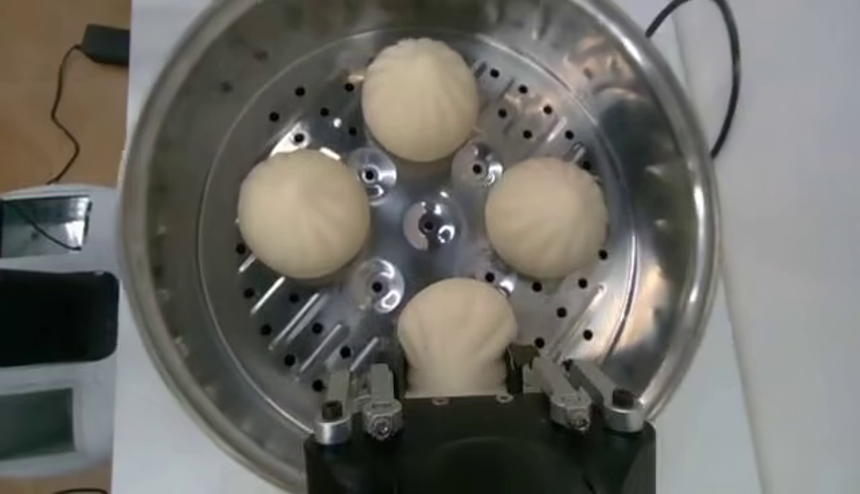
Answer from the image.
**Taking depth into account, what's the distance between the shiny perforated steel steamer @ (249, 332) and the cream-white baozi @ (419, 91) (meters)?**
About 0.168 meters.

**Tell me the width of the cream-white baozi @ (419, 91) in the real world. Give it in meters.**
About 0.067 meters.

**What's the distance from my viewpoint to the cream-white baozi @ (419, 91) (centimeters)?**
About 24.5 centimeters.

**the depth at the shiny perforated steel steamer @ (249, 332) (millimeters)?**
About 258 millimeters.

